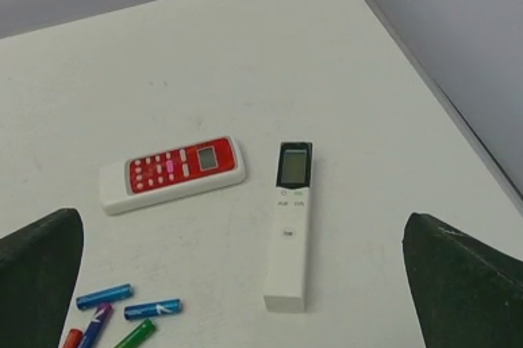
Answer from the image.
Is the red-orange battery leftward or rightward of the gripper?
left
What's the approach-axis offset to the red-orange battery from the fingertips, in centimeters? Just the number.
7.2
